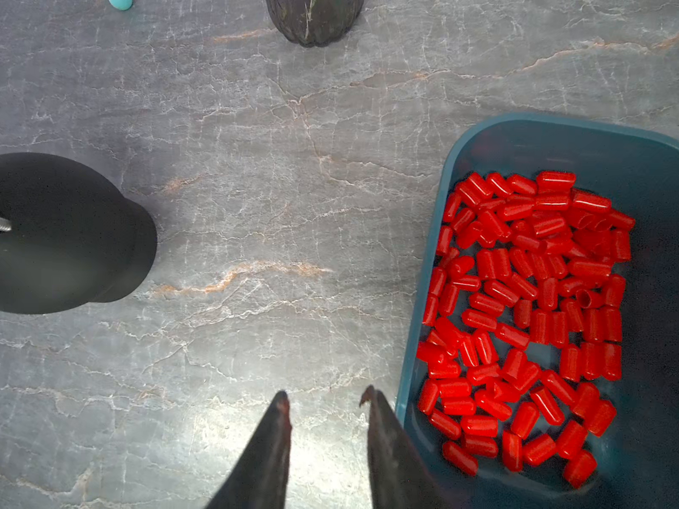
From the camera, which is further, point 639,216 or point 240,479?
point 639,216

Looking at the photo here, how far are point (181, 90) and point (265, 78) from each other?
98 millimetres

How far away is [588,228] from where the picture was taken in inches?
9.01

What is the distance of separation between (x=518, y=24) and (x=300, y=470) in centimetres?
42.5

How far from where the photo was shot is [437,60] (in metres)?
0.283

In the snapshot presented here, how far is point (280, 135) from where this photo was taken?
283 millimetres

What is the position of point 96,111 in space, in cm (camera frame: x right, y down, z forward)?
(-28.1, -15.4, 31.1)

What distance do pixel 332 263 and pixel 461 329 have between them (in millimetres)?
115

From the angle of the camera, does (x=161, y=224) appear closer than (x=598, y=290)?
No

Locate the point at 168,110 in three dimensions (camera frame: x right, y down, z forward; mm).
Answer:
(-189, -148, 302)

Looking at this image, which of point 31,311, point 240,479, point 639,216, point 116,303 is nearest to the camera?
point 240,479

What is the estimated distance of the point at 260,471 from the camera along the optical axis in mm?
71

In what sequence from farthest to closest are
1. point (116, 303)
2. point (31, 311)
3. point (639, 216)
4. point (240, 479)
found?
point (116, 303), point (639, 216), point (31, 311), point (240, 479)

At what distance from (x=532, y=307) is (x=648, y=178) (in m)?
0.111

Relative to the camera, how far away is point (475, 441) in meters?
0.211

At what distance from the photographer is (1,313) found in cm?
27.7

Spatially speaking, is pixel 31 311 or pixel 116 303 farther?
pixel 116 303

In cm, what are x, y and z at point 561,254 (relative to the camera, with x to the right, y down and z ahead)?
(17.0, 0.0, 23.0)

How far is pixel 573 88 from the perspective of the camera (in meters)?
0.266

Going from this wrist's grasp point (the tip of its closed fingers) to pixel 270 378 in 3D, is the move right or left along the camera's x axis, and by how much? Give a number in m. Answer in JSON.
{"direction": "left", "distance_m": 0.055}

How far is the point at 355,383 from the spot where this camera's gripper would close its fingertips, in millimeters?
150

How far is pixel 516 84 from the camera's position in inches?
10.68

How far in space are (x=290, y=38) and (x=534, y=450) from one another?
1.293 feet

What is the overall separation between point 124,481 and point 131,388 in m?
0.069

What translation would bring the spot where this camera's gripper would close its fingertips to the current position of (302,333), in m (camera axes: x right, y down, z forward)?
(-0.028, 0.015, 0.151)

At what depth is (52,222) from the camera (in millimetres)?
181

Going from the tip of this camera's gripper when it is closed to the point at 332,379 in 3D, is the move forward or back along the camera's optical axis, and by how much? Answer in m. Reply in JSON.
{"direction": "forward", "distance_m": 0.143}
